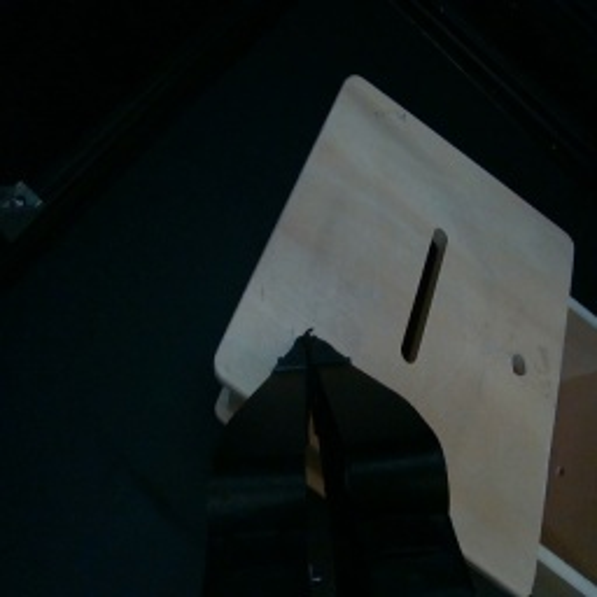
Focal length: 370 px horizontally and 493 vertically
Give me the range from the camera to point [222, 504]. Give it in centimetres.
The depth is 7.0 centimetres.

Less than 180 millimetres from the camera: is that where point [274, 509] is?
yes

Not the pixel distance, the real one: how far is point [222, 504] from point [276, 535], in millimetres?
Approximately 11 millimetres.

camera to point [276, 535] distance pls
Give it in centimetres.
7.0 centimetres, roughly.

